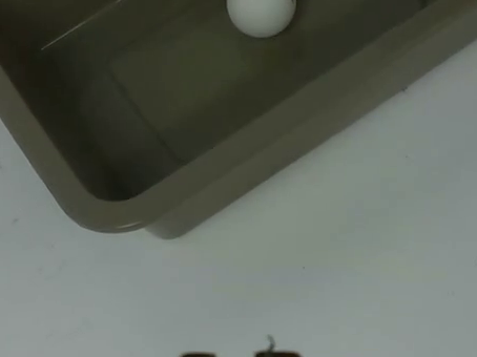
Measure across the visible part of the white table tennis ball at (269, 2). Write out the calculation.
True size: about 3.9 cm
Endpoints: (227, 2), (295, 2)
Size in pixels = 295 - 227 = 68 px
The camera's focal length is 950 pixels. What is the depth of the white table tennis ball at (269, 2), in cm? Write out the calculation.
Depth = focal length * true size / size in pixels = 950 * 3.9 / 68 = 54.5 cm
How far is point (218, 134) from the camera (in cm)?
53.4
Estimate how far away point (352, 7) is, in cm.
56.3
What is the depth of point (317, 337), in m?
0.467
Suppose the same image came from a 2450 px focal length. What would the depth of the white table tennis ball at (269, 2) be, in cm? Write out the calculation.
Depth = focal length * true size / size in pixels = 2450 * 3.9 / 68 = 140.5 cm
